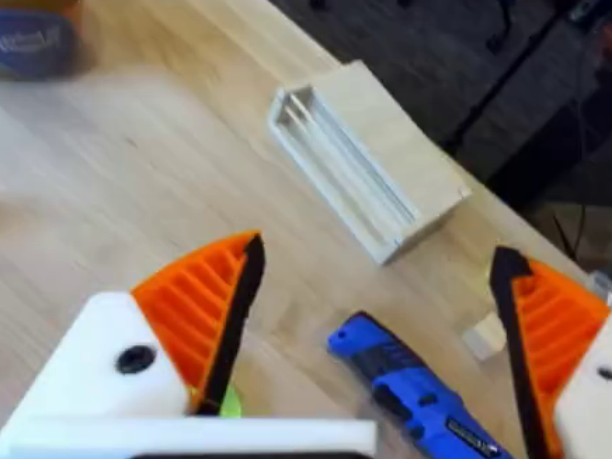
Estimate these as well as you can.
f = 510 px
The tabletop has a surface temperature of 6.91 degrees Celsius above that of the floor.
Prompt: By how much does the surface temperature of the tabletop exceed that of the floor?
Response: 6.91 degrees Celsius

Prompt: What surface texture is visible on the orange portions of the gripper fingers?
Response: The orange portions bear a series of raised parallel ridges.

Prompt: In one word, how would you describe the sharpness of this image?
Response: Blurry

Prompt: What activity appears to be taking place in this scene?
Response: A gripper appears to be positioned over a work surface to handle the objects lying on it.

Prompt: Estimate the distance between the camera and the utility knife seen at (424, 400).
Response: 0.391 m

